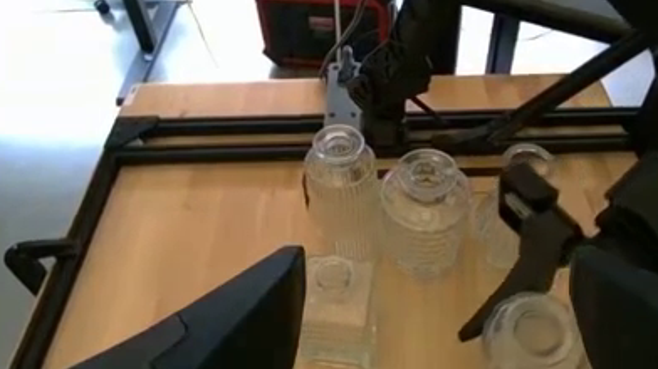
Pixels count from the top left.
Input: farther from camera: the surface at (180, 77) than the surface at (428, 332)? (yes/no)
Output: yes
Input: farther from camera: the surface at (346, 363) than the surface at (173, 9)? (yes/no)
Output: no
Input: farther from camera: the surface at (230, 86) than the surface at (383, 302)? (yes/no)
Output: yes
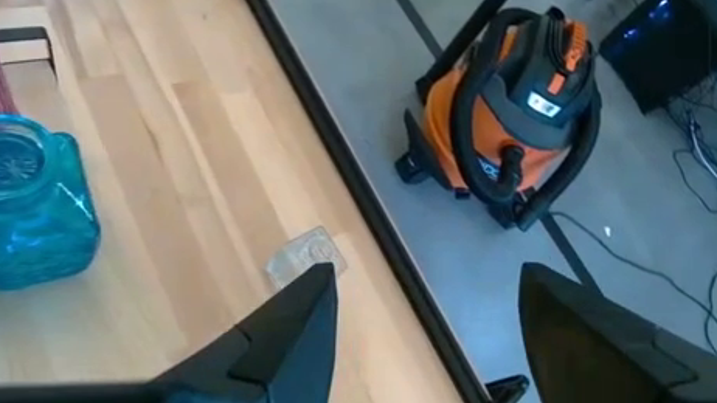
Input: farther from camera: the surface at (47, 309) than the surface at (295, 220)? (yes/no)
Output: no
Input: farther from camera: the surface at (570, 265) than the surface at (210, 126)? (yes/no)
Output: yes
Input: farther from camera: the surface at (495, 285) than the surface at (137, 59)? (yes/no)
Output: yes
